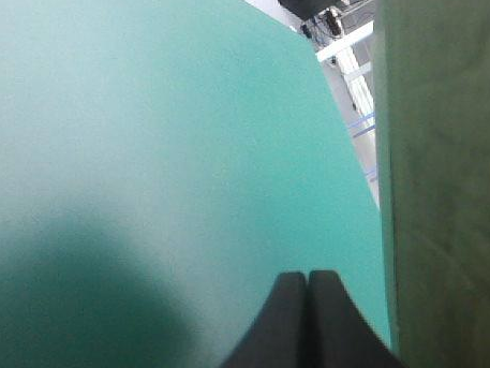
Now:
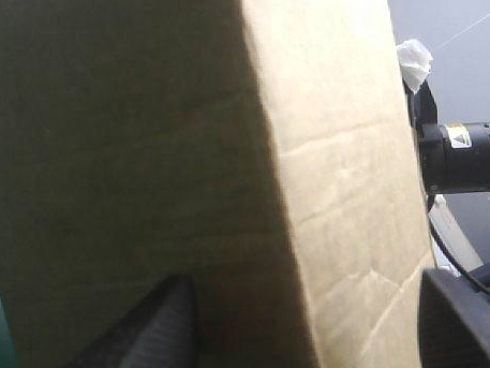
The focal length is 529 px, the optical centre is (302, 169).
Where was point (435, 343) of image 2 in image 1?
on the gripper
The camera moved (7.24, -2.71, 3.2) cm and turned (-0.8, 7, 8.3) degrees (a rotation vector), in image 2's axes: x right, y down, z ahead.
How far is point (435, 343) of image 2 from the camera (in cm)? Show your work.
In image 1: it moves with the camera, so can't triangulate
Depth by eye: about 10.6 cm
